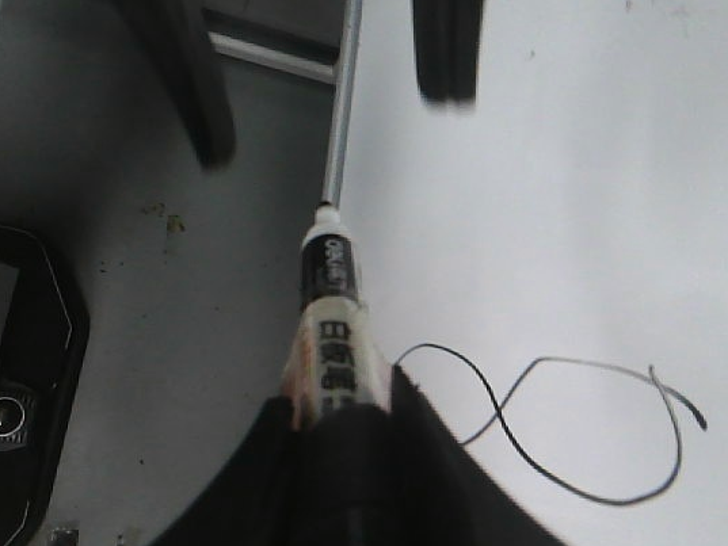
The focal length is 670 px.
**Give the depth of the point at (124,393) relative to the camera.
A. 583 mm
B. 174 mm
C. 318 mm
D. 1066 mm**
D

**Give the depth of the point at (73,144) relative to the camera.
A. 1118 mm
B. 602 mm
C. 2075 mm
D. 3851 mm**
A

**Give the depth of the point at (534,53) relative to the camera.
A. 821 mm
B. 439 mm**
B

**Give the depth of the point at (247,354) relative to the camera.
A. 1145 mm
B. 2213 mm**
A

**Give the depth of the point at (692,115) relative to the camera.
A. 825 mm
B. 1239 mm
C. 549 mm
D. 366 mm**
D

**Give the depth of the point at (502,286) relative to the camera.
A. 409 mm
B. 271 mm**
A

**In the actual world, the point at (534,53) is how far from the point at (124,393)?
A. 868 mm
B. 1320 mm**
A

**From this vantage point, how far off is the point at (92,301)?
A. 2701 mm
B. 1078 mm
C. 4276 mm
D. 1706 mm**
B

